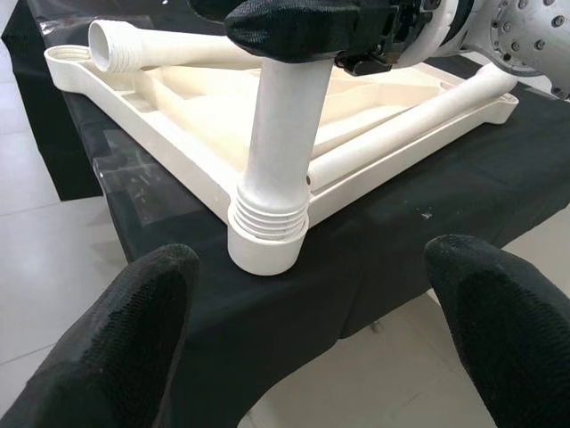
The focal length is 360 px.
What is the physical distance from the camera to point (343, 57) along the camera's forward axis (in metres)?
0.17

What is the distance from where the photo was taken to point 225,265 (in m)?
0.25

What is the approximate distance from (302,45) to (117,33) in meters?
0.31

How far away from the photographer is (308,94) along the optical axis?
18.0cm

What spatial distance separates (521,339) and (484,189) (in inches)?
13.81

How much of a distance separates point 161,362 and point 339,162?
23.8cm

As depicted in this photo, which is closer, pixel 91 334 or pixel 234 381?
pixel 91 334

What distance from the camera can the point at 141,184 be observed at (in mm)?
302

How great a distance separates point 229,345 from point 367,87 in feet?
1.24

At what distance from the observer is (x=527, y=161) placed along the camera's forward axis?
0.44 metres

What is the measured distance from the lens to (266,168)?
209 millimetres

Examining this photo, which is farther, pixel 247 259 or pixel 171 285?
pixel 247 259

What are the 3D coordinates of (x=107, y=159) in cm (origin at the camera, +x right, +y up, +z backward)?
(-16.7, 4.9, -32.4)

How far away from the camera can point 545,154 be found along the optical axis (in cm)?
46.4

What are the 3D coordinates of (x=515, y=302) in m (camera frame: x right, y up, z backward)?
(0.043, -0.017, -0.070)

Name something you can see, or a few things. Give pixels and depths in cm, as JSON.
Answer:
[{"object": "socket", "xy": [266, 241], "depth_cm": 23.5}]

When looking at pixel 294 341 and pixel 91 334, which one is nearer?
pixel 91 334

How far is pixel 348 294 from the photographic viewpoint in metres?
0.29
